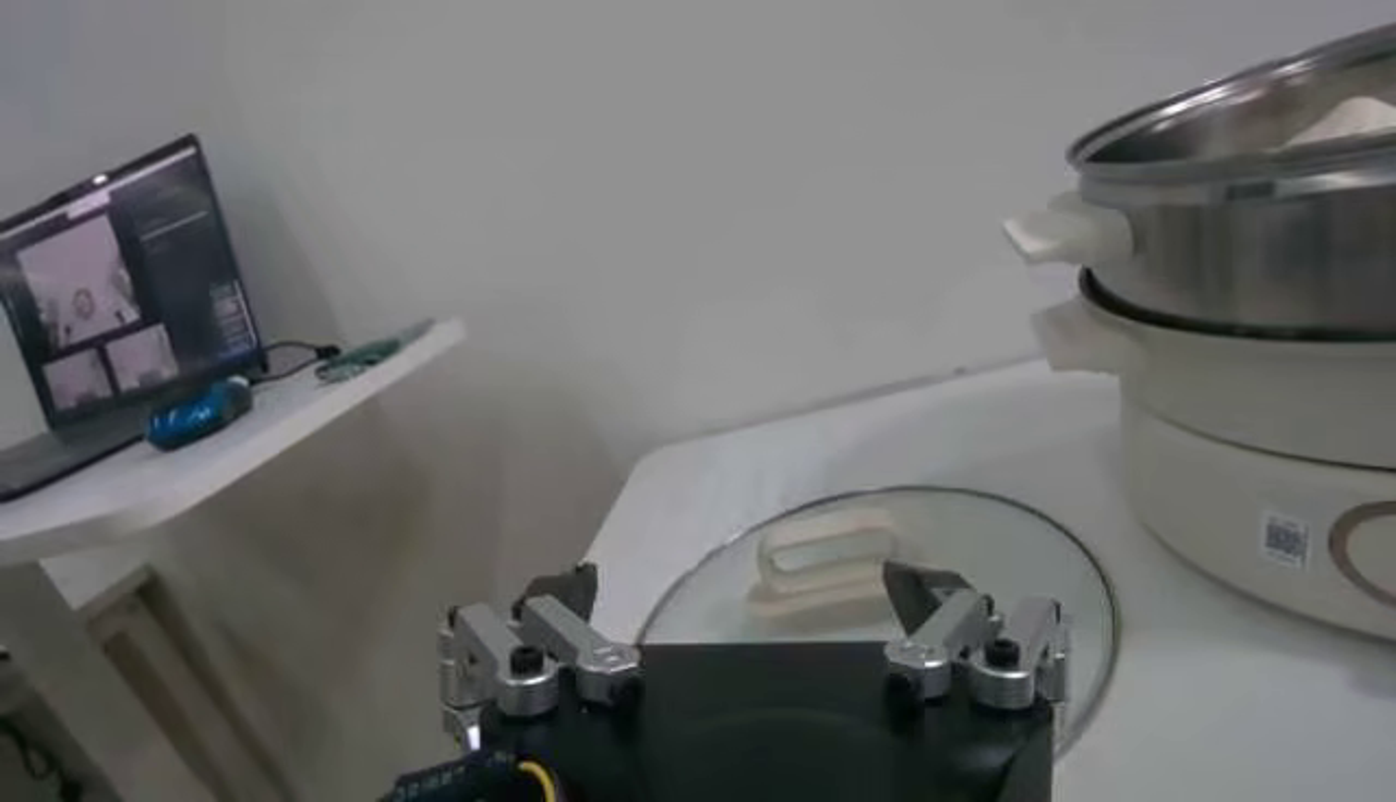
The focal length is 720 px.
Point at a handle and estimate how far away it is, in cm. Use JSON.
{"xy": [1074, 232], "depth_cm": 34.0}
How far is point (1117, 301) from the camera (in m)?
0.36
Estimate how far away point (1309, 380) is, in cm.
27.9
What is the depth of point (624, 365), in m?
0.78
